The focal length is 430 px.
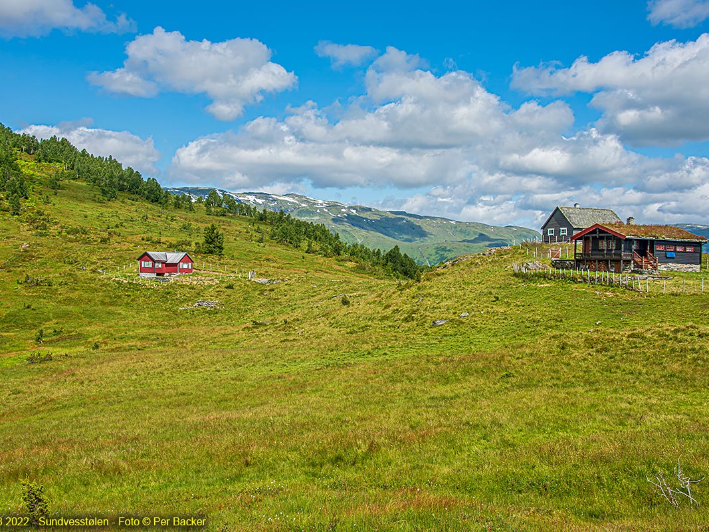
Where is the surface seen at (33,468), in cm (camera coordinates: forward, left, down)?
(1483, 1089, 688)

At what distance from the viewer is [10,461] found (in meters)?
15.9

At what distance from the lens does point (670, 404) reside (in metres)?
16.1

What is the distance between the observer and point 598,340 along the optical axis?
26.8 meters

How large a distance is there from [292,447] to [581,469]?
9124 mm

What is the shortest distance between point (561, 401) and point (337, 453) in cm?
1010

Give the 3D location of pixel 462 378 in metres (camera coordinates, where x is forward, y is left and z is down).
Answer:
(24.26, -6.15, 6.40)

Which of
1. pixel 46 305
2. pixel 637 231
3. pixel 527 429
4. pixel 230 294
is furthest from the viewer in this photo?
pixel 230 294

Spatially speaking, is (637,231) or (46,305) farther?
(46,305)

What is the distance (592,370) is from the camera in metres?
22.5

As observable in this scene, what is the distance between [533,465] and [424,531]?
17.8ft

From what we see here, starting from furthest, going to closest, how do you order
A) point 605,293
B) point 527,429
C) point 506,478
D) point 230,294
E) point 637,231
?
1. point 230,294
2. point 637,231
3. point 605,293
4. point 527,429
5. point 506,478

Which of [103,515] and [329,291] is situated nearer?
[103,515]

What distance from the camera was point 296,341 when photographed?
4498 cm

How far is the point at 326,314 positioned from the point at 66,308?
42.0 meters

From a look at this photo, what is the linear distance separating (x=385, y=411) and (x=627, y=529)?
12029 mm

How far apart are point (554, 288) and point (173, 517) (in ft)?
138

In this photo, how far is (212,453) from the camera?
49.0 feet

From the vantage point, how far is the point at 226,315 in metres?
68.5

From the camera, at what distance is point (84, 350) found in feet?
161

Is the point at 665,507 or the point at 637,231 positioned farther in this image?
the point at 637,231

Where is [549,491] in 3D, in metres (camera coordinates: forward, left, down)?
(10.44, -4.81, 5.57)

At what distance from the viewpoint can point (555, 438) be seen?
14.1 metres
